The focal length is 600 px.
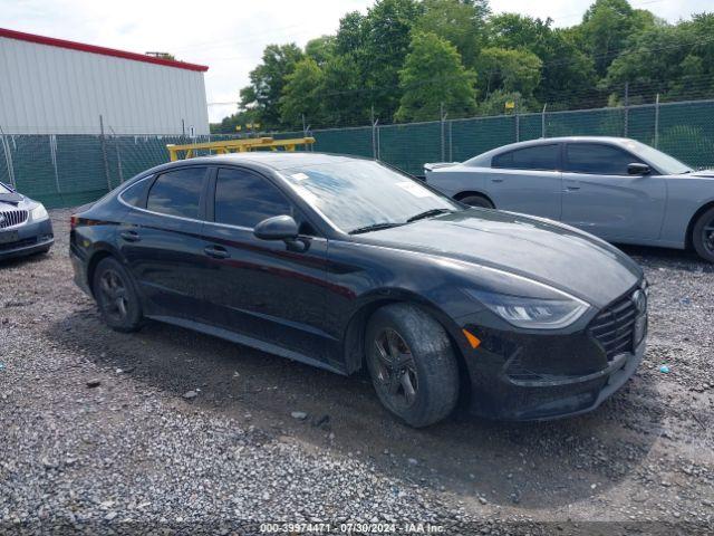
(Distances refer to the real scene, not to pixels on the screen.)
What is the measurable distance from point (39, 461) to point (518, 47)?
64281 mm

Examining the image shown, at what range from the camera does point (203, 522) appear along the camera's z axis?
2621 millimetres

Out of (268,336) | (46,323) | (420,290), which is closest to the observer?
(420,290)

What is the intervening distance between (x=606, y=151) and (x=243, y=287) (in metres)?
5.28

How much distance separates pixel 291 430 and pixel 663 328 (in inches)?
123

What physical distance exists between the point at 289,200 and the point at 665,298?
3.77 m

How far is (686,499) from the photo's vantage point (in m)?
2.66

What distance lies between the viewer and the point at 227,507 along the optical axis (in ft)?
8.90

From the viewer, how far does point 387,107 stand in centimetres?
5350

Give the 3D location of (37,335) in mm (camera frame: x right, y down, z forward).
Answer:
(-2786, 588, 5215)

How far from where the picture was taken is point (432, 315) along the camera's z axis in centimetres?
316

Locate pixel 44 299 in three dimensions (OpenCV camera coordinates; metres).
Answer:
(-3.36, 0.34, 6.42)

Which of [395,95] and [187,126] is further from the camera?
[395,95]

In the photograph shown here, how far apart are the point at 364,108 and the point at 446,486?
5256 cm

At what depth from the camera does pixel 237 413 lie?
3.63 metres

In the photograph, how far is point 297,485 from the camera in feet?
9.41

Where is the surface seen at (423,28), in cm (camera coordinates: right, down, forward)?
(640, -2308, 5772)

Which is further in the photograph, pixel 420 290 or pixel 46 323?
pixel 46 323

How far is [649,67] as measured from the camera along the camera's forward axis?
1903 inches

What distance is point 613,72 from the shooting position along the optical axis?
5281 cm

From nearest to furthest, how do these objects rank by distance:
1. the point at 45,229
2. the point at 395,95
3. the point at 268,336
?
the point at 268,336 < the point at 45,229 < the point at 395,95

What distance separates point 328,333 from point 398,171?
1827 millimetres
